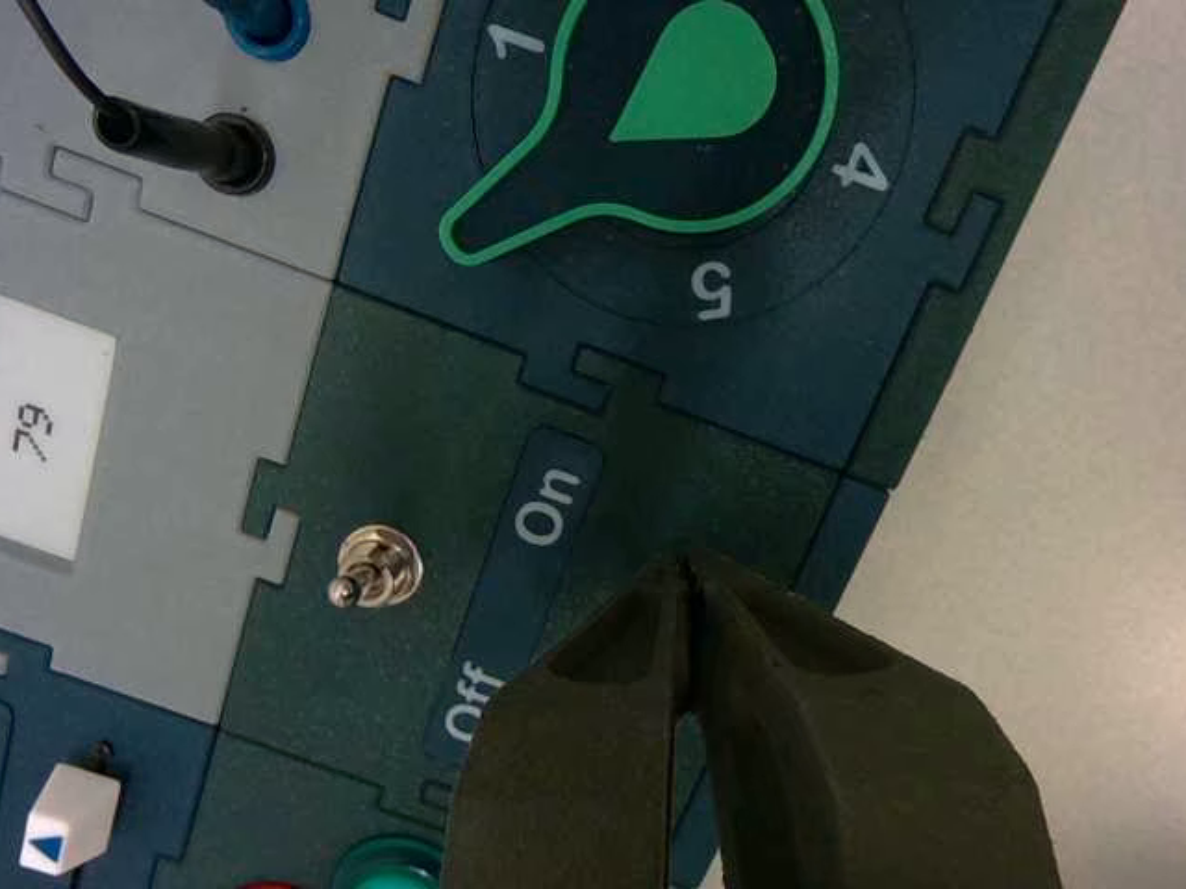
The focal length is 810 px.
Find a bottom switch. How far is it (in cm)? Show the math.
Pixel: (73, 810)
Endpoints: (30, 812), (110, 832)
Size in the image = √((110 − 30)² + (832 − 812)²) = 82 px
Actual size ≈ 1.6 cm
Depth = focal length × actual size / size in the image = 810 × 1.6 / 82 = 15.8 cm
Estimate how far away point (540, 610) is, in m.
0.16
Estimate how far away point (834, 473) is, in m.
0.15
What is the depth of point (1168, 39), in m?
0.21
